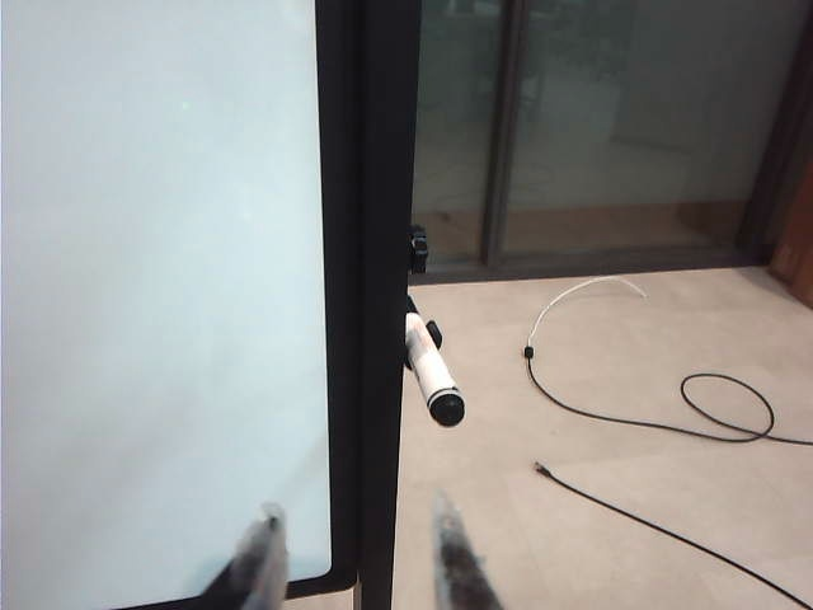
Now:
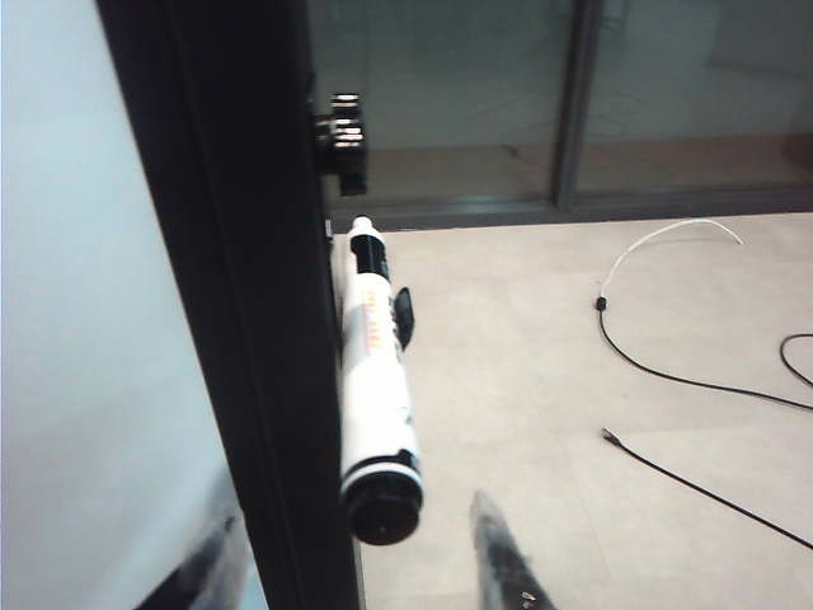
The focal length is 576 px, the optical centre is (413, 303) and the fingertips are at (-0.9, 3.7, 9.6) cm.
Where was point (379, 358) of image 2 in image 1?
[432, 352]
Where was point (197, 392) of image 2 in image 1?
[319, 388]
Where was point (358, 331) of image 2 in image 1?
[416, 341]
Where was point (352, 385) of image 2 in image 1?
[422, 364]
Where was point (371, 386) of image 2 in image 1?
[432, 364]
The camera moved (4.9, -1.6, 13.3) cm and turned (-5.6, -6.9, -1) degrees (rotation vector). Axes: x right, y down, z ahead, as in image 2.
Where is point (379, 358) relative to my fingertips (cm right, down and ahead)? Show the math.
Match in image 1: (432, 352)
Lens distortion: small
Without the rotation = (432, 352) rotated by (5.6, 6.9, 1) degrees = (502, 297)
Shift in x = 502 - 379 = 123 px
Pixels from centre = 502 - 413 = 89 px
Depth = (focal length * move right - pixels from centre * move ahead) / shift = (576 * 4.9 - 89 * 13.3) / 123 = (2822.4 - 1183.7) / 123 = 1638.7 / 123 = 13.3 cm
Right of the camera = (x - centre x) * depth / focal length = (379 - 413) * 13.3 / 576 = -0.8 cm
Down from the camera = (y - centre y) * depth / focal length = (358 - 303) * 13.3 / 576 = 1.3 cm
From the fingertips = (right, down, depth) - fingertips = (-0.8, 1.3, 13.3) - (-0.9, 3.7, 9.6) = (0.1, -2.4, 3.7) cm
Is that point where the fingertips would close? no
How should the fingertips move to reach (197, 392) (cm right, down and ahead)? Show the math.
Match in image 1: (319, 388)
Lens distortion: small
Without the rotation = (319, 388) rotated by (5.6, 6.9, 1) degrees = (389, 329)
Shift in x = 389 - 197 = 192 px
Pixels from centre = 389 - 413 = -24 px
Depth = (focal length * move right - pixels from centre * move ahead) / shift = (576 * 4.9 - (-24) * 13.3) / 192 = (2822.4 - (-319.2)) / 192 = 3141.6 / 192 = 16.4 cm
Right of the camera = (x - centre x) * depth / focal length = (197 - 413) * 16.4 / 576 = -6.1 cm
Down from the camera = (y - centre y) * depth / focal length = (392 - 303) * 16.4 / 576 = 2.5 cm
From the fingertips = (right, down, depth) - fingertips = (-6.1, 2.5, 16.4) - (-0.9, 3.7, 9.6) = (-5.2, -1.2, 6.8) cm
Is that point where the fingertips would close? no
